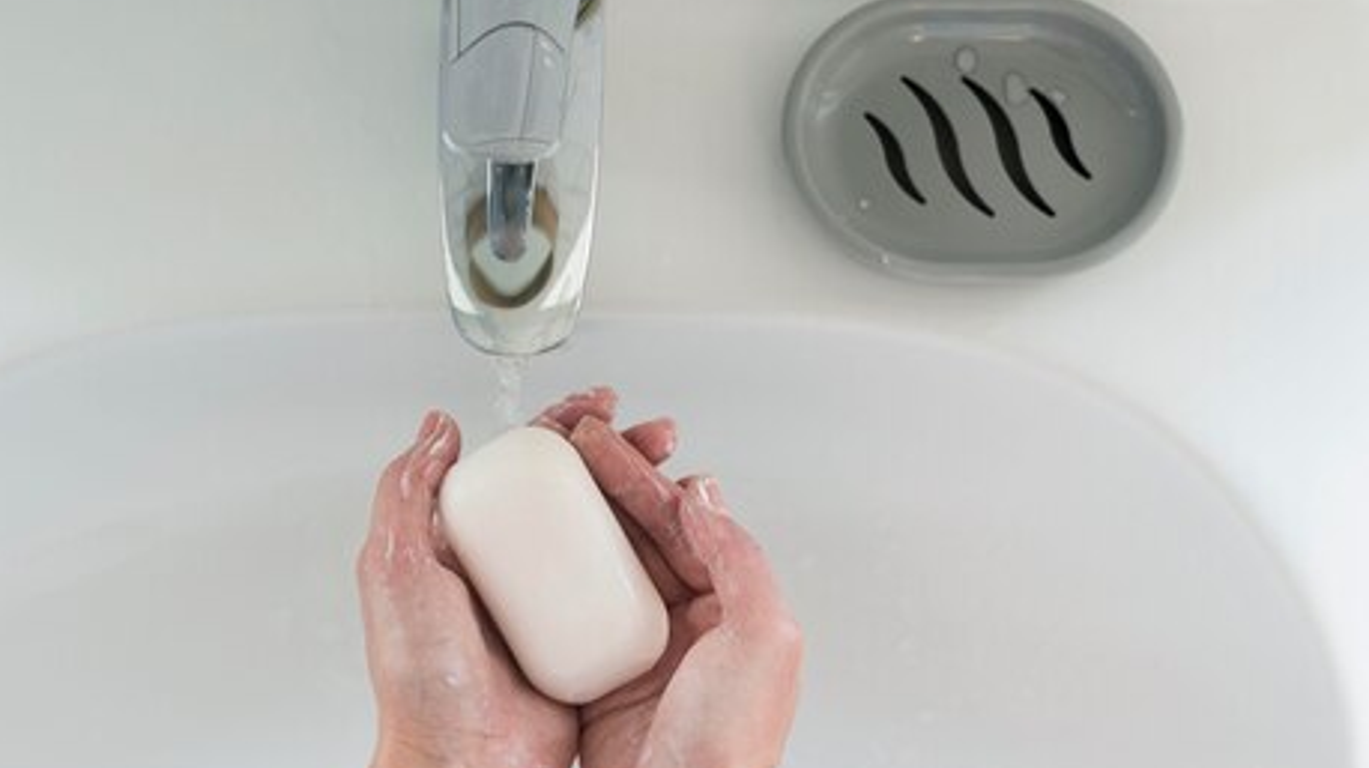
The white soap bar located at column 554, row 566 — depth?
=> 971 mm.
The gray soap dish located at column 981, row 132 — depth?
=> 1014 mm.
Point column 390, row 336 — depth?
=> 1015 mm.
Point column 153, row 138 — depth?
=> 1001 mm.
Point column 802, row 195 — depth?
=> 1001 mm.
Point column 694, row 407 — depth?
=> 1055 mm.
